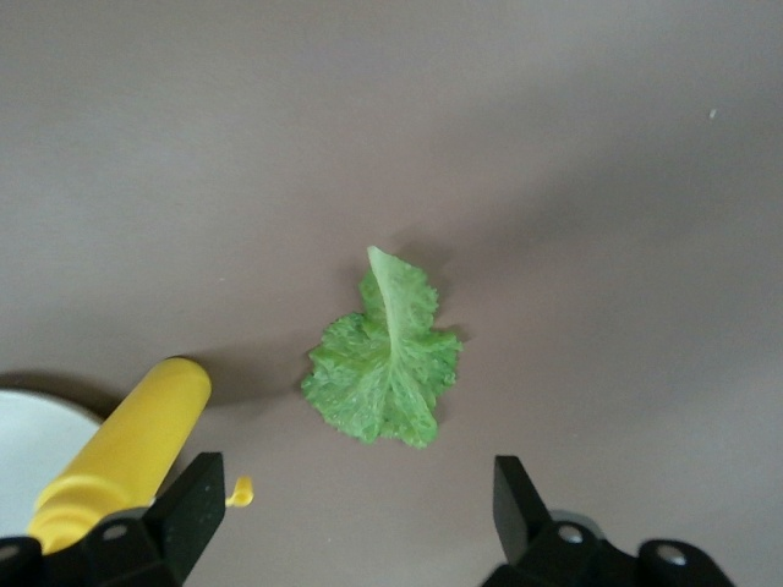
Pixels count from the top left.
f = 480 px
- Suppose someone at the camera is told the leaf is rightward of the yellow squeeze bottle at 118,471. Were they told the truth? Return JSON.
- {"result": "yes"}
- Would you disagree or agree with calling it a mistake to say the yellow squeeze bottle at 118,471 is right of the gripper from the camera's view? Return JSON.
- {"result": "agree"}
- Suppose someone insists the leaf is not farther from the camera than the yellow squeeze bottle at 118,471. Are they right or wrong? Return JSON.
- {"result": "wrong"}
- If a robot cleared objects in order of distance from the camera, nearest first, would the leaf be cleared before the yellow squeeze bottle at 118,471? Return JSON.
- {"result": "no"}
